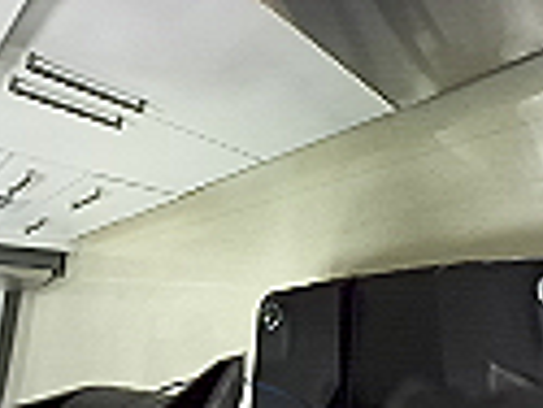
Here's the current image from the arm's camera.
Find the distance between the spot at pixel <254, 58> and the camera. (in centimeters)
78.3 cm
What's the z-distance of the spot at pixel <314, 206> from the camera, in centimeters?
120.0 cm
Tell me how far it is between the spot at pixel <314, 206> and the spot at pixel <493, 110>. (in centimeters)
55.2 cm
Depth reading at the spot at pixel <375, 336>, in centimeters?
71.1 cm
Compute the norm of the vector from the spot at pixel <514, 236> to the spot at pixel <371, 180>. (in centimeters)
39.3 cm
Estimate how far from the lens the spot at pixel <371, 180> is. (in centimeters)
107.0 cm
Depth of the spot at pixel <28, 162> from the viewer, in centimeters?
131.1 cm
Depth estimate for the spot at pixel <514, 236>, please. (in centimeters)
78.6 cm
